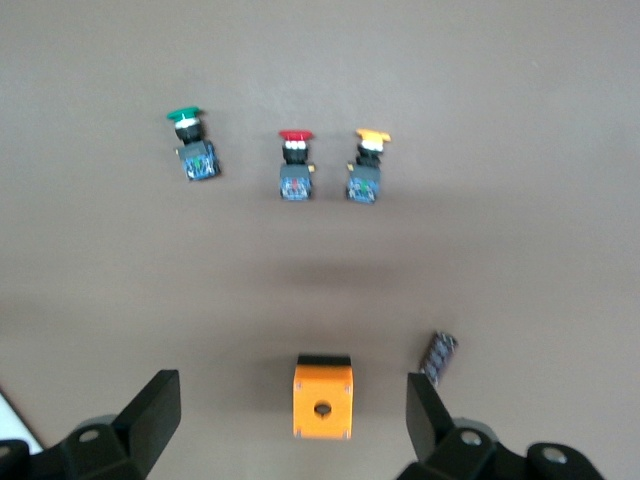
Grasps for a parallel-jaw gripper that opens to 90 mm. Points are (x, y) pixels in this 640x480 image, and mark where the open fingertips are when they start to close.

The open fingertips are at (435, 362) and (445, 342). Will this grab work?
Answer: No

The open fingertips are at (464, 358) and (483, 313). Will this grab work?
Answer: No

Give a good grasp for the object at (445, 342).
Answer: [[416, 341], [457, 363]]

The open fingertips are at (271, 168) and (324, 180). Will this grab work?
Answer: Yes

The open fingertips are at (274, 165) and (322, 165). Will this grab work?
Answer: Yes

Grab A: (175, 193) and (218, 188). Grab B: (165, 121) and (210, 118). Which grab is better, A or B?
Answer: B

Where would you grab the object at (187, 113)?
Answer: [[186, 105], [208, 181]]

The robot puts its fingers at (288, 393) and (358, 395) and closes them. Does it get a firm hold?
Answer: Yes

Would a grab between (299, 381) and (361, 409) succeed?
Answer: No

